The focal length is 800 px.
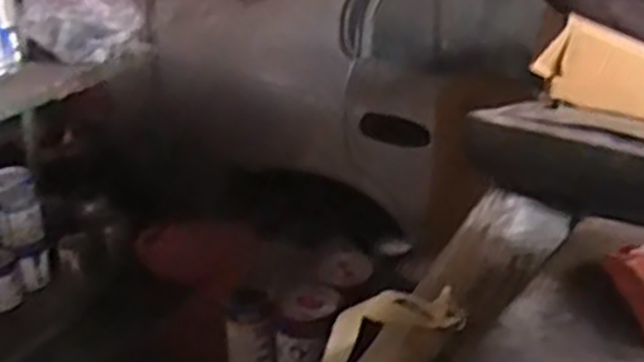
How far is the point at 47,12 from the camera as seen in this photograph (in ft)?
7.059

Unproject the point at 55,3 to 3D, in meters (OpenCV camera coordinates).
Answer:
(-0.670, -0.456, 2.156)

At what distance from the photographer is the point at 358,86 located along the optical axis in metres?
2.281

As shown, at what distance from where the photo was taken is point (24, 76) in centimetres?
205.3

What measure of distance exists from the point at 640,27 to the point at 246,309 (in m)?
0.725

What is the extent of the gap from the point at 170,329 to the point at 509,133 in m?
0.818

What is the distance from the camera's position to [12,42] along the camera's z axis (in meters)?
2.112

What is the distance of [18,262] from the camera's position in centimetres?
237.9

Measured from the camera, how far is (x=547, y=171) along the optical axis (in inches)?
28.45

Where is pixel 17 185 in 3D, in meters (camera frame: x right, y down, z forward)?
(-0.845, 0.011, 2.404)

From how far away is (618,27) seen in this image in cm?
92.9

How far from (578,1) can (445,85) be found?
1267mm

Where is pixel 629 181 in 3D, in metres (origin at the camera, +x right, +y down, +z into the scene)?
(0.266, 0.001, 0.664)

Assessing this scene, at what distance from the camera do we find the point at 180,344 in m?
1.307

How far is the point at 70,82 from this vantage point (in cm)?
211.5
